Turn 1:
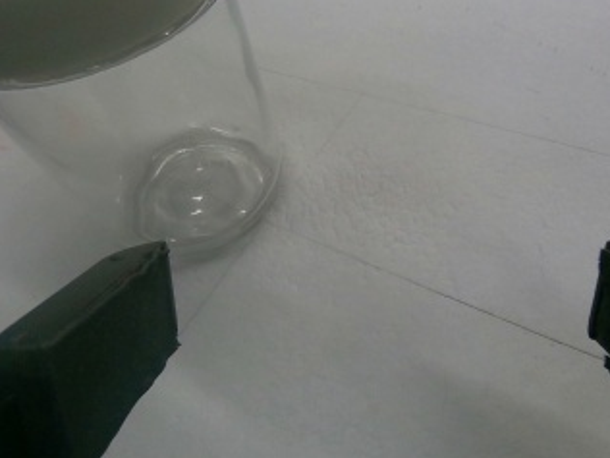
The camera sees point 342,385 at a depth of 14.4 centimetres.
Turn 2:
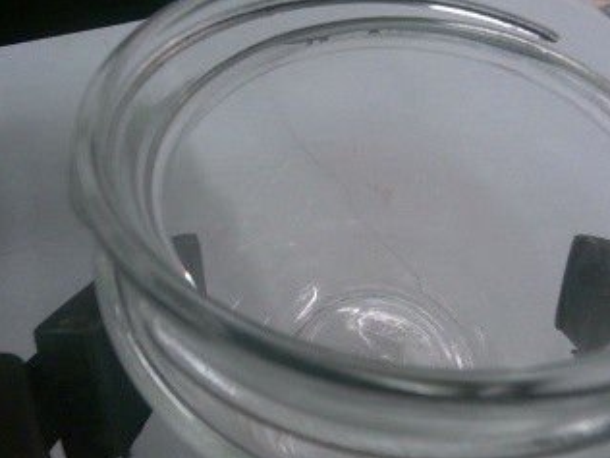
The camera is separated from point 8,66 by 36.6 centimetres.
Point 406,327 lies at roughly 19.3 centimetres from the camera.
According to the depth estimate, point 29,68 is 36.4 centimetres from the camera.
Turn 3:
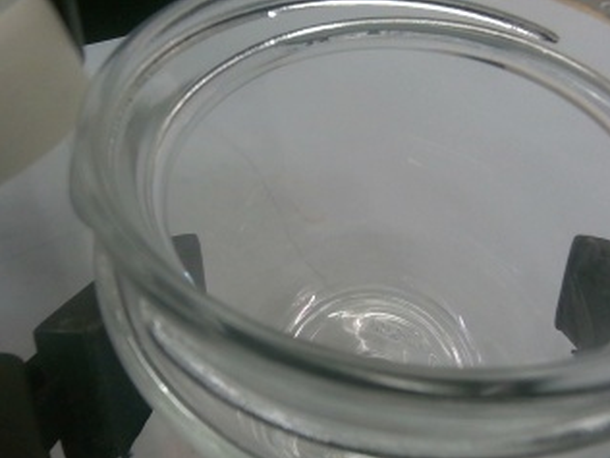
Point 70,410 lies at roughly 6.3 centimetres from the camera.
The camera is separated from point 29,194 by 28.8 centimetres.
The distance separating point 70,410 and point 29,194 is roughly 27.1 centimetres.
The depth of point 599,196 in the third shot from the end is 16.6 centimetres.
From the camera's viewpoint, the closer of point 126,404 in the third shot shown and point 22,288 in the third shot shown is point 126,404 in the third shot shown.
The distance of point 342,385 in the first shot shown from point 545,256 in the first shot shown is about 9.2 centimetres.
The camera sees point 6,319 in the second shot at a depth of 20.9 centimetres.
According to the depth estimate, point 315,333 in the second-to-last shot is 19.5 centimetres from the camera.
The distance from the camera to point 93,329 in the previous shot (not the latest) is 6.3 centimetres.
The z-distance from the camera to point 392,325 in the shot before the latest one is 19.4 centimetres.
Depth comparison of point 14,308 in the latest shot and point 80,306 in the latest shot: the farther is point 14,308 in the latest shot.
